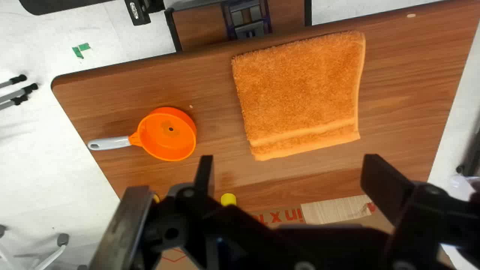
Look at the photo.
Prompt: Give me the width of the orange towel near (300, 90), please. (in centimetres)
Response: 18.0 centimetres

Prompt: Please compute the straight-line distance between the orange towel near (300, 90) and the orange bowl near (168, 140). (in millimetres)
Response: 229 millimetres

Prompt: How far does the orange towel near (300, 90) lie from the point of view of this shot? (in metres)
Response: 0.408 metres

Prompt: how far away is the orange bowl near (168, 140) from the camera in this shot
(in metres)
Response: 0.461 metres

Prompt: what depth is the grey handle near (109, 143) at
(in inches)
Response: 17.8 inches

